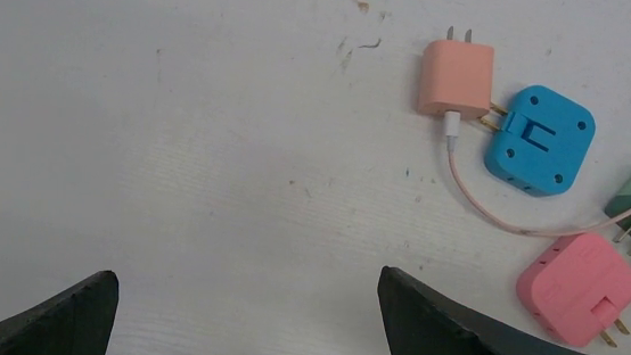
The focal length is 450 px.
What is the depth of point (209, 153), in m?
0.289
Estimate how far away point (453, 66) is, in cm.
27.7
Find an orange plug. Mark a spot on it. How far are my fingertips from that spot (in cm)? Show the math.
Where the fingertips would meet: at (249, 276), depth ≈ 14.8 cm
Orange plug: at (457, 68), depth ≈ 27.7 cm
Ahead = object depth − fingertip depth = 27.7 − 14.8 = 12.9 cm
Right of the fingertips ≈ 12.3 cm
Down from the fingertips ≈ -10.8 cm
Straight-line distance = √(ahead² + right² + down²) = √(12.9² + 12.3² + (-10.8)²) = 20.8 cm
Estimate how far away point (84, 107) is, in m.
0.288
